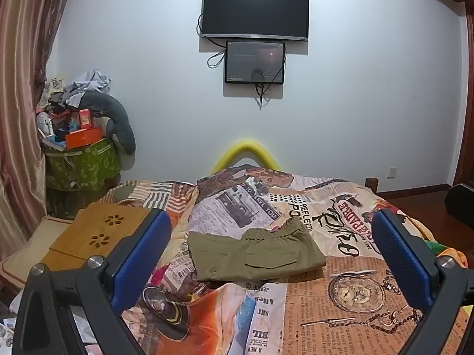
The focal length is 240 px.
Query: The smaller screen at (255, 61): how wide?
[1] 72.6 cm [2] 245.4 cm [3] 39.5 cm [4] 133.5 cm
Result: [3] 39.5 cm
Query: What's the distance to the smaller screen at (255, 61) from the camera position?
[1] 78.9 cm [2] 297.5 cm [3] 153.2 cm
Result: [3] 153.2 cm
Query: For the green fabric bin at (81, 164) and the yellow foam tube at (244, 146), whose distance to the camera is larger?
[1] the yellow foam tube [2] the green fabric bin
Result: [1] the yellow foam tube
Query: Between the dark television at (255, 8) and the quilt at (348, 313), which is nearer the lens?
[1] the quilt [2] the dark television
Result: [1] the quilt
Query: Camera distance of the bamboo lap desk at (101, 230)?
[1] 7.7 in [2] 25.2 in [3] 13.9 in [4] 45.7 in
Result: [2] 25.2 in
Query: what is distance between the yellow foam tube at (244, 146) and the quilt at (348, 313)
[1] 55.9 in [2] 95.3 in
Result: [1] 55.9 in
